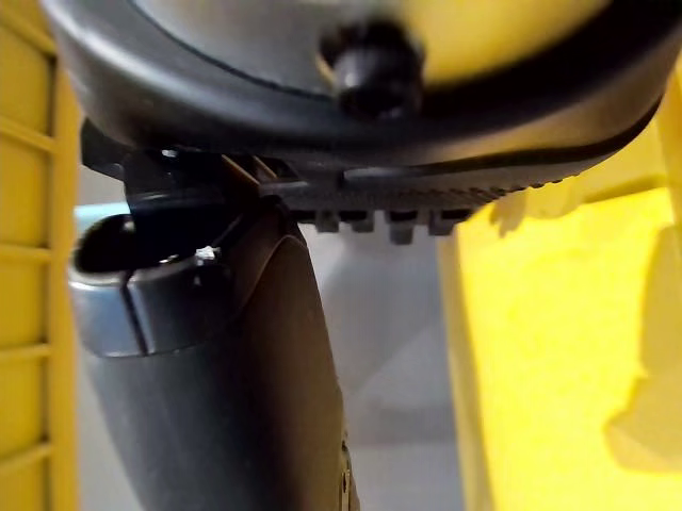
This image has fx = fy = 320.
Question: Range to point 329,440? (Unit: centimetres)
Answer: 8

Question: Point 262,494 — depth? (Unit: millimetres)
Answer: 61

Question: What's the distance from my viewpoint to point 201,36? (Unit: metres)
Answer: 0.05

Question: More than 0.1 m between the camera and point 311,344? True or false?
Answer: false

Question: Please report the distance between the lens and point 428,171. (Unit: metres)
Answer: 0.07

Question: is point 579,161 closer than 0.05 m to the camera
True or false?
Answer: false

